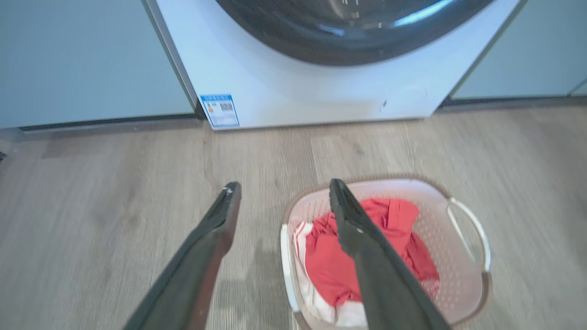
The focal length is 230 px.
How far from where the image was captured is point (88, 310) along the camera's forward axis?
1.357 ft

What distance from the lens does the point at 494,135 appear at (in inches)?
25.40

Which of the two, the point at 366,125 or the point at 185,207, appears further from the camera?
the point at 366,125

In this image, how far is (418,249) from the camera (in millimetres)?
428

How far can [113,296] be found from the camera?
1.397 feet

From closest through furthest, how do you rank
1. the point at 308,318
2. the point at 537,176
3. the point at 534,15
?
1. the point at 308,318
2. the point at 534,15
3. the point at 537,176

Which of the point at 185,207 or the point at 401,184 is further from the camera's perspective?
the point at 185,207

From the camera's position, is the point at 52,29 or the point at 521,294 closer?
the point at 52,29

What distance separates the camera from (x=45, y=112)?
1.619ft

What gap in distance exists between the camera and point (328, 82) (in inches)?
18.96

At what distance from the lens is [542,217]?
51.7 centimetres

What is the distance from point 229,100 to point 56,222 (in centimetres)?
50.0

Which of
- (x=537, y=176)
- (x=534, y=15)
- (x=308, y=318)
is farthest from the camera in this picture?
(x=537, y=176)

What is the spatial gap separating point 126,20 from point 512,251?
2.865 ft

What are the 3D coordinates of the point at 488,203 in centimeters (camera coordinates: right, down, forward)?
(48.0, 11.0, 53.4)

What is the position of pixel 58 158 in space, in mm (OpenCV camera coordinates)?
(-641, -1, 587)

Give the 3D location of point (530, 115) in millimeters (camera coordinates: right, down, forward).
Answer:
(780, -142, 697)

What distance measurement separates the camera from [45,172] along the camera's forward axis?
567 millimetres

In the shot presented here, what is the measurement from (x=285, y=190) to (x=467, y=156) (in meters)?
0.507

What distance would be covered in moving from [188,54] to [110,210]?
41.0 centimetres

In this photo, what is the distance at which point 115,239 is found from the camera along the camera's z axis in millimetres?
482

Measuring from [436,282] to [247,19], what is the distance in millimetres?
540

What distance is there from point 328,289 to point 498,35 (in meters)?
0.594
